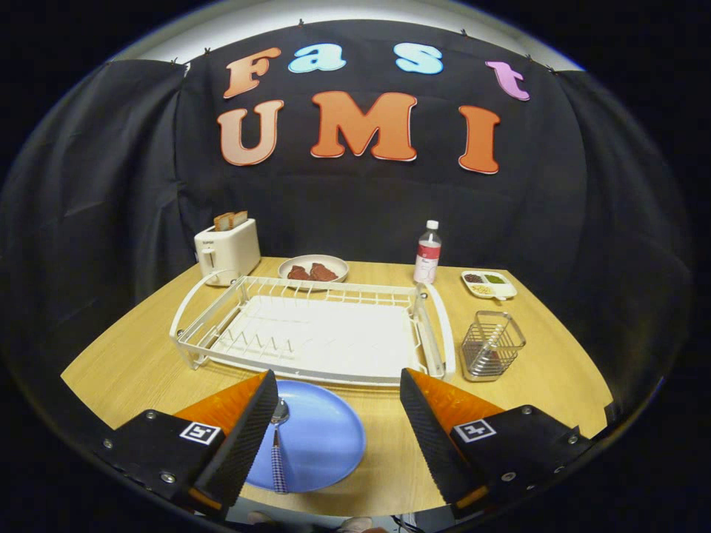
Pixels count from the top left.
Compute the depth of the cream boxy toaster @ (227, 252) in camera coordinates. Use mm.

Maybe 528 mm.

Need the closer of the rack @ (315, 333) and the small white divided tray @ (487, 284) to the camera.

The rack is closer to the camera.

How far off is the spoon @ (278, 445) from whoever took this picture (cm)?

The camera is 19.4 cm from the spoon @ (278, 445).

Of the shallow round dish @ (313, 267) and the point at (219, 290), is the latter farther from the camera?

no

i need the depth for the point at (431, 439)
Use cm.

Maybe 7.7 cm.

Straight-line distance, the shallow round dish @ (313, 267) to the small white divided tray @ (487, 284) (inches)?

Around 19.7 in.

